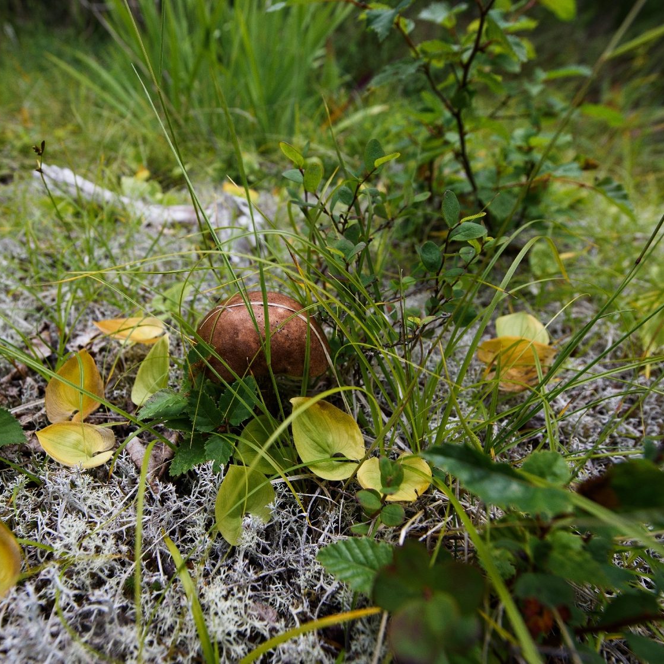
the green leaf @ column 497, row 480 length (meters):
0.048
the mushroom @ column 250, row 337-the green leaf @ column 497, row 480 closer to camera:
green leaf
